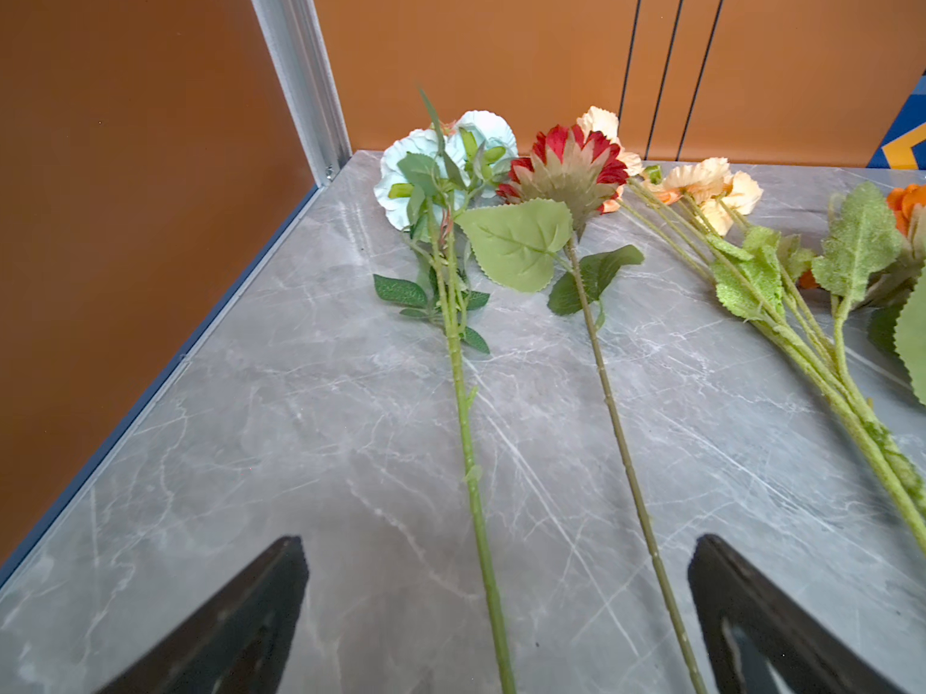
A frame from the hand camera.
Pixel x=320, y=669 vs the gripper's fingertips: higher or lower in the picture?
Lower.

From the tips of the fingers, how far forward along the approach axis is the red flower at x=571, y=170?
23.9 centimetres.

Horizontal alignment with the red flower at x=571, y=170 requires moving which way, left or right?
Right.

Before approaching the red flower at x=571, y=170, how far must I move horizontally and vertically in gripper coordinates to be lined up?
4.9 centimetres right, 5.2 centimetres up.

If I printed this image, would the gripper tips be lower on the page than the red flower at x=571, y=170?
Yes.

